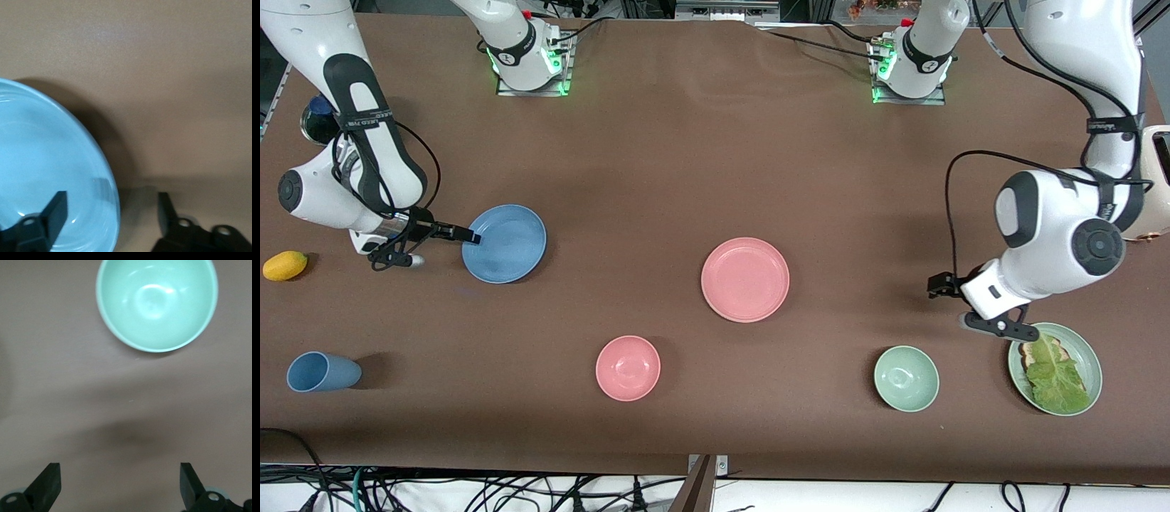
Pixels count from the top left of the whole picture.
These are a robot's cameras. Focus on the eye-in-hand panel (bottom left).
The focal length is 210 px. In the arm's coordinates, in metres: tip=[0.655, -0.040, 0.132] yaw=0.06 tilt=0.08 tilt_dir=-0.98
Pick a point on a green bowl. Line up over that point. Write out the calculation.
Green bowl: at (157, 302)
Spot straight below the gripper: (122, 418)
Offset right in the picture ≈ 0.051 m
Offset up in the picture ≈ 0.159 m
Picture right, in the arm's axes = (cos(yaw), sin(yaw)) = (cos(0.06), sin(0.06)) = (0.998, 0.060)
Picture up, in the arm's axes = (-sin(yaw), cos(yaw)) = (-0.060, 0.998)
Move = offset right × picture right + offset up × picture up = 0.051 × (0.998, 0.060) + 0.159 × (-0.060, 0.998) = (0.041, 0.162) m
New position = tip + move = (0.655, -0.040) + (0.041, 0.162) = (0.696, 0.122) m
Distance to move = √(0.041² + 0.162²) = 0.167 m
Lined up before the move (within 0.02 m)? 0.167 ≥ 0.02, so no
